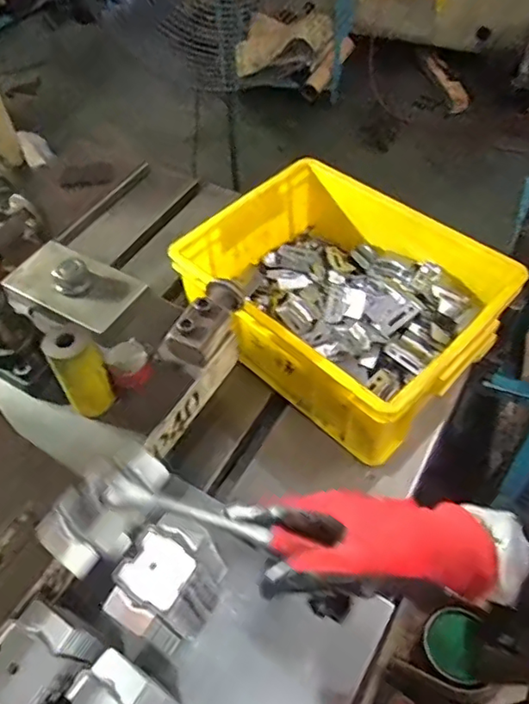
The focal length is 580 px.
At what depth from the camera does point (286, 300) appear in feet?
2.33

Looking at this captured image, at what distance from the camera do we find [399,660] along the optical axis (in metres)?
0.64

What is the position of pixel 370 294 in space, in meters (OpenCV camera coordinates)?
(0.124, -0.069, 0.682)

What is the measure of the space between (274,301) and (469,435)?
119.4 centimetres

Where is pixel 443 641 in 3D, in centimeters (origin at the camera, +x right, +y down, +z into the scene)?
(20.6, 33.2, 70.3)

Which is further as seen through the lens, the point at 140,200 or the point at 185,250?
the point at 140,200

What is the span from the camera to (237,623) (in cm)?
56.1

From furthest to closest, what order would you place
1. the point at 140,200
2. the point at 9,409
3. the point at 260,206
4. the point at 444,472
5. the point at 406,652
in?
the point at 444,472, the point at 140,200, the point at 260,206, the point at 406,652, the point at 9,409

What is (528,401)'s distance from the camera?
3.465 ft

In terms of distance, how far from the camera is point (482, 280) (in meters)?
0.69

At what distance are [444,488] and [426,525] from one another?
143.1 centimetres

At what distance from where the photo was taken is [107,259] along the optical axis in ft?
3.17

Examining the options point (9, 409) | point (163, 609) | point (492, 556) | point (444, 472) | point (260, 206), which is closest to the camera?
point (492, 556)

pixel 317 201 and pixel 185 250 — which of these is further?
pixel 317 201

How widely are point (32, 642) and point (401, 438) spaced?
41.1 centimetres

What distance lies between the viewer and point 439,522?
0.39 metres

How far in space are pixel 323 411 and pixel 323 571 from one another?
1.017 ft

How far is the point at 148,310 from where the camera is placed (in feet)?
2.05

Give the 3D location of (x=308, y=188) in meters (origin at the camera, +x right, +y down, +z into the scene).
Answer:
(0.064, -0.237, 0.820)

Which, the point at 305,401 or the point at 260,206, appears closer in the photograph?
the point at 305,401

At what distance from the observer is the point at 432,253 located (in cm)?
73.2

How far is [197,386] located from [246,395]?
4.64 inches

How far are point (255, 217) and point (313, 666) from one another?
0.52 metres
